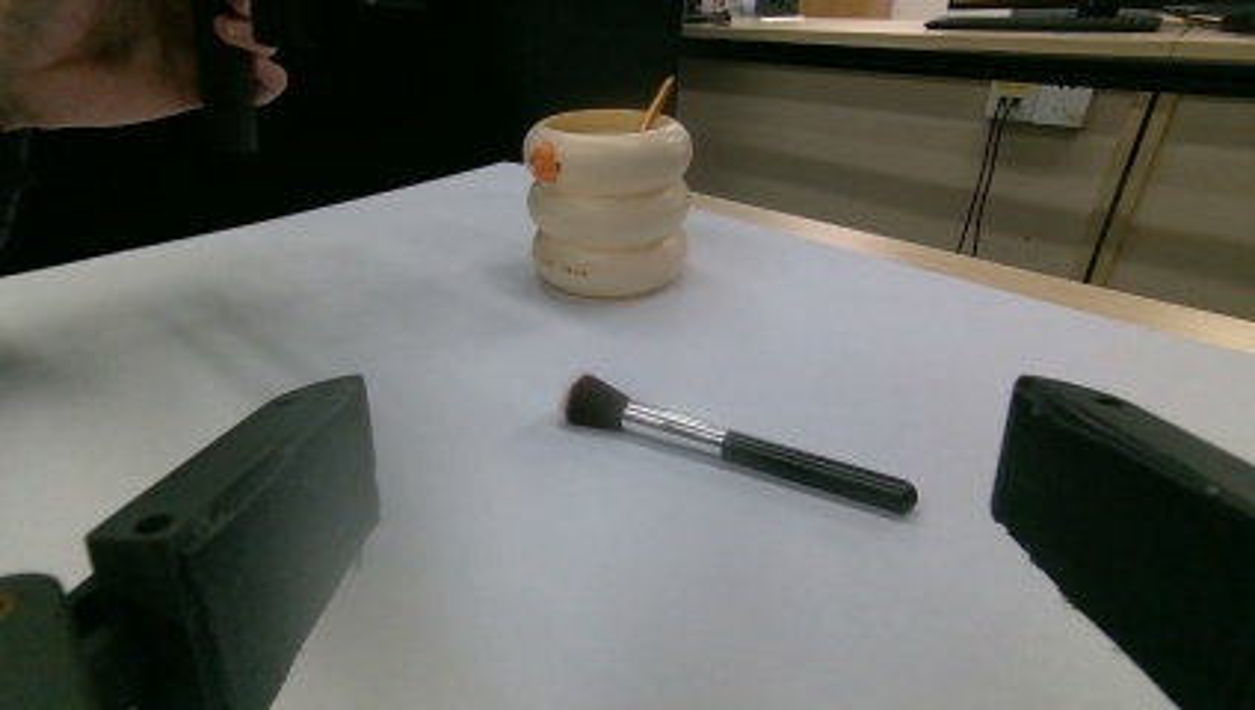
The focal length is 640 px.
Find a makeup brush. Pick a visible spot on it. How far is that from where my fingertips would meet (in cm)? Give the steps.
Where the fingertips would meet: at (677, 391), depth ≈ 11.2 cm
Makeup brush: at (602, 406), depth ≈ 28.0 cm
Forward = object depth - fingertip depth = 28.0 - 11.2 = 16.8 cm
Right of the fingertips ≈ -2.0 cm
Down from the fingertips ≈ 1.7 cm
Straight-line distance = √(forward² + right² + down²) = √(16.8² + (-2.0)² + 1.7²) = 17.0 cm
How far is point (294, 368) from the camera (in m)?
0.335
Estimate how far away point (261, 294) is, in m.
0.416
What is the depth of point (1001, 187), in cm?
133.5
